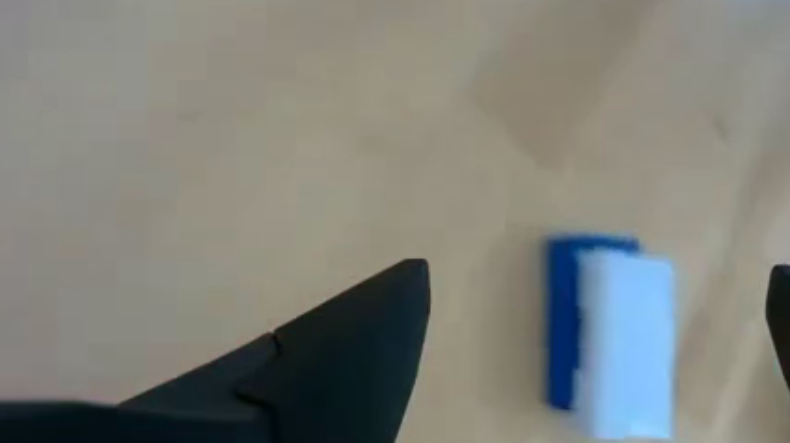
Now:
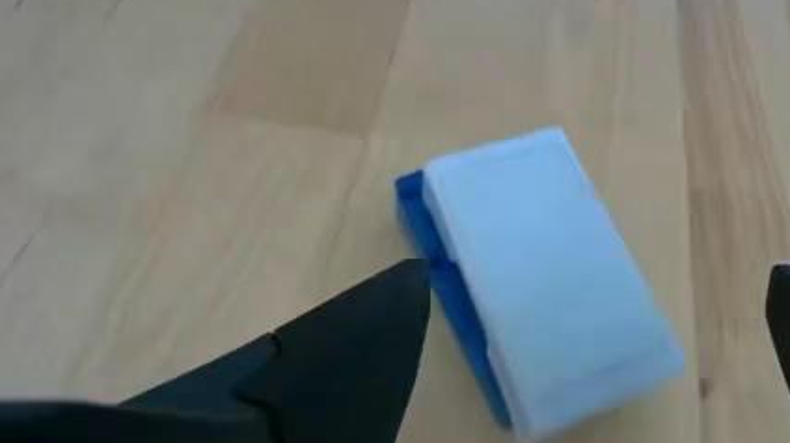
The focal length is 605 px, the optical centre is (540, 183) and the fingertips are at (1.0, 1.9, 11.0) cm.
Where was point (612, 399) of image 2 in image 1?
[637, 435]
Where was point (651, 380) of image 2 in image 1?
[655, 437]
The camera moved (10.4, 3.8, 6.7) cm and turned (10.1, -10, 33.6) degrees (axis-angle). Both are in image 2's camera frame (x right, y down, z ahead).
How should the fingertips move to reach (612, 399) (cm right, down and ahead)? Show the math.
Same point in image 1: (637, 435)
Lens distortion: small
With the camera's turn undone = (637, 435) rotated by (-10.1, 10, -33.6) degrees = (937, 440)
Shift in x = 937 - 612 = 325 px
Pixels from centre = 937 - 540 = 397 px
Depth = (focal length × move right - pixels from centre × move ahead) / shift = (605 × 10.4 - 397 × 6.7) / 325 = (6292 - 2659.9) / 325 = 3632.1 / 325 = 11.2 cm
Right of the camera = (x - centre x) × depth / focal length = (612 - 540) × 11.2 / 605 = 1.3 cm
Down from the camera = (y - centre y) × depth / focal length = (399 - 183) × 11.2 / 605 = 4.0 cm
From the fingertips = (right, down, depth) - fingertips = (1.3, 4.0, 11.2) - (1.0, 1.9, 11.0) = (0.3, 2.1, 0.2) cm
Between the fingers? no
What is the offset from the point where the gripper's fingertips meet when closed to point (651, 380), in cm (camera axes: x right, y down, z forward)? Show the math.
Same point in image 1: (655, 437)
Lens distortion: small
With the camera's turn undone = (655, 437) rotated by (-10.1, 10, -33.6) degrees = (957, 431)
Shift in x = 957 - 651 = 306 px
Pixels from centre = 957 - 540 = 417 px
Depth = (focal length × move right - pixels from centre × move ahead) / shift = (605 × 10.4 - 417 × 6.7) / 306 = (6292 - 2793.9) / 306 = 3498.1 / 306 = 11.4 cm
Right of the camera = (x - centre x) × depth / focal length = (651 - 540) × 11.4 / 605 = 2.1 cm
Down from the camera = (y - centre y) × depth / focal length = (380 - 183) × 11.4 / 605 = 3.7 cm
From the fingertips = (right, down, depth) - fingertips = (2.1, 3.7, 11.4) - (1.0, 1.9, 11.0) = (1.1, 1.8, 0.4) cm
Between the fingers? no
